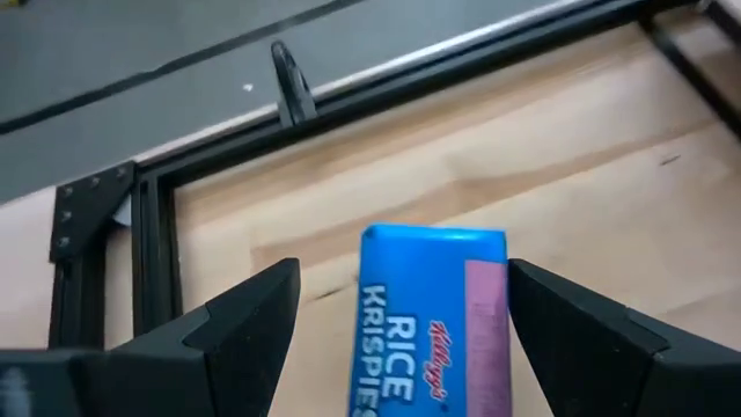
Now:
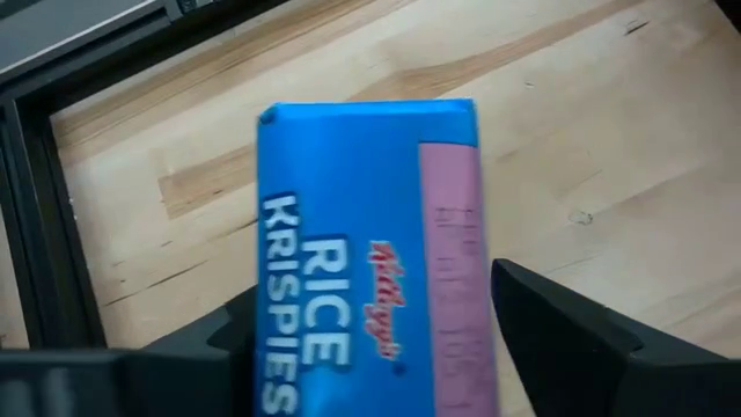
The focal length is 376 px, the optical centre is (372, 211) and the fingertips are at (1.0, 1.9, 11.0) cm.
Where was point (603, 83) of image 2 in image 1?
[639, 206]
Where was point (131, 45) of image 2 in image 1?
[250, 143]
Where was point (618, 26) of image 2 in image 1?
[654, 157]
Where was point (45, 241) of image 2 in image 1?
[158, 291]
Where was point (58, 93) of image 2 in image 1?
[187, 172]
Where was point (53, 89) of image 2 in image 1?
[185, 170]
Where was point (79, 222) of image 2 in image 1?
[182, 278]
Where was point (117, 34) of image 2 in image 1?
[241, 133]
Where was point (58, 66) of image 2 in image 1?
[192, 154]
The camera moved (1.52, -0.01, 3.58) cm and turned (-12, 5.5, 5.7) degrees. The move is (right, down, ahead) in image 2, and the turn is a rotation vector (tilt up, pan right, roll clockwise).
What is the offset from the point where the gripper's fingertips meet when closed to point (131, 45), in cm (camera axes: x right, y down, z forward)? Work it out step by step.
Match in image 1: (250, 143)
Lens distortion: small
With the camera's turn undone = (250, 143) rotated by (12, -5.5, -5.7) degrees = (189, 69)
Disparity in x = 189 − 131 = 58 px
Pixels from centre = 189 − 372 = -183 px
Depth = (focal length × move right − pixels from centre × move ahead) / disparity = (376 × 1.52 − (-183) × 3.58) / 58 = (571.52 − (-655.14)) / 58 = 1226.66 / 58 = 21.1 cm
Right of the camera ≈ -13.7 cm
Down from the camera ≈ -9.5 cm
Offset = (right, down, depth) − fingertips = (-13.7, -9.5, 21.1) − (1.0, 1.9, 11.0) = (-14.7, -11.4, 10.1) cm
Between the fingers? no
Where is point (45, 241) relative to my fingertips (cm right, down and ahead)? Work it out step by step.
Match in image 1: (158, 291)
Lens distortion: small
With the camera's turn undone = (158, 291) rotated by (12, -5.5, -5.7) degrees = (120, 237)
Disparity in x = 120 − 45 = 75 px
Pixels from centre = 120 − 372 = -252 px
Depth = (focal length × move right − pixels from centre × move ahead) / disparity = (376 × 1.52 − (-252) × 3.58) / 75 = (571.52 − (-902.16)) / 75 = 1473.68 / 75 = 19.6 cm
Right of the camera ≈ -17.3 cm
Down from the camera ≈ 1.6 cm
Offset = (right, down, depth) − fingertips = (-17.3, 1.6, 19.6) − (1.0, 1.9, 11.0) = (-18.3, -0.3, 8.6) cm
Between the fingers? no
